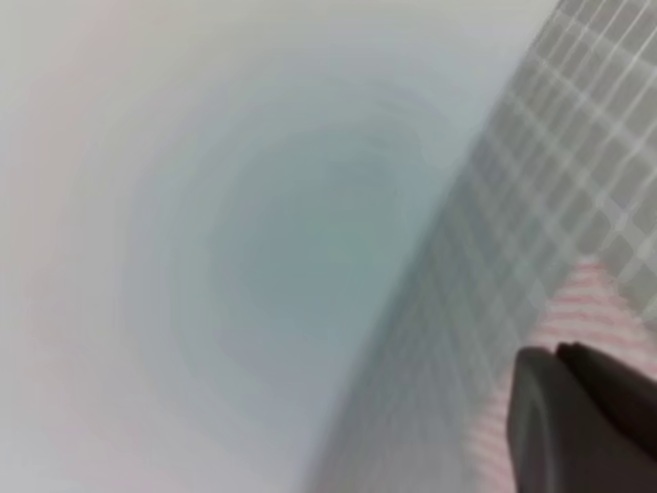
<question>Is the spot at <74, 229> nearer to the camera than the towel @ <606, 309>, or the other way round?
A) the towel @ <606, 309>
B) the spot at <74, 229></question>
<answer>A</answer>
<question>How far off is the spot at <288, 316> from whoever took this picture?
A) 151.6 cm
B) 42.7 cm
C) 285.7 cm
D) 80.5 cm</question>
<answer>D</answer>
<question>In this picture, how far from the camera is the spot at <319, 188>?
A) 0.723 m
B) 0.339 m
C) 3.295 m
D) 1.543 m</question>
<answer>A</answer>
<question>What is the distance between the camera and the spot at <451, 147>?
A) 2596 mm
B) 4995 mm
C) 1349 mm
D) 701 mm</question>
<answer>D</answer>
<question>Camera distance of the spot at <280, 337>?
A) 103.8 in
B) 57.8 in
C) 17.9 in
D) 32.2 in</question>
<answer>D</answer>
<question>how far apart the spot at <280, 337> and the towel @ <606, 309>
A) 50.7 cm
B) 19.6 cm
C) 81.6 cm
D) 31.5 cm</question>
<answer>A</answer>
